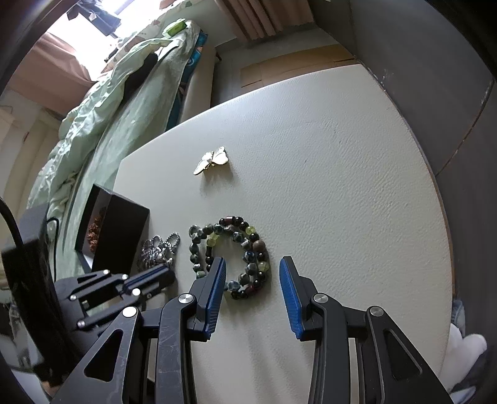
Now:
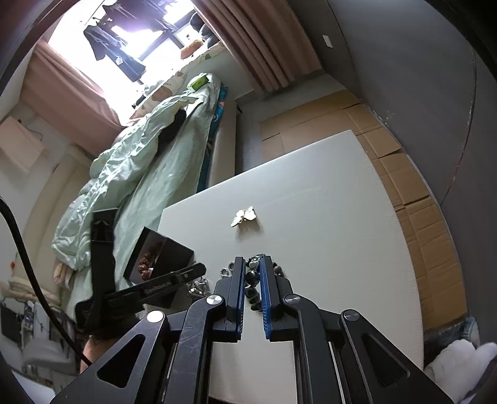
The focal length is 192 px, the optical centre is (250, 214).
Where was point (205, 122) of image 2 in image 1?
[179, 66]
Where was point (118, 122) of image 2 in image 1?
[89, 78]
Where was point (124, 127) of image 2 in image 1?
[95, 82]
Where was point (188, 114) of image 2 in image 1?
[160, 58]
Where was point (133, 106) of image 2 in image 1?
[105, 60]
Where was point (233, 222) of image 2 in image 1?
[197, 168]
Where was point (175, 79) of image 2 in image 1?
[151, 28]
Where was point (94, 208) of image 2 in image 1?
[60, 171]
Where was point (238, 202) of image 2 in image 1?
[206, 143]
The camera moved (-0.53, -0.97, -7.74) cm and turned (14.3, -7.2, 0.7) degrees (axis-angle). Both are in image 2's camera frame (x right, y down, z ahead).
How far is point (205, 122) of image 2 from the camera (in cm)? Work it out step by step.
Match in image 1: (179, 66)
Lens distortion: too large to triangulate
Depth ≈ 81.6 cm
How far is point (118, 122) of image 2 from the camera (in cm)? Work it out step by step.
Match in image 1: (89, 78)
Lens distortion: too large to triangulate
Depth ≈ 138.0 cm
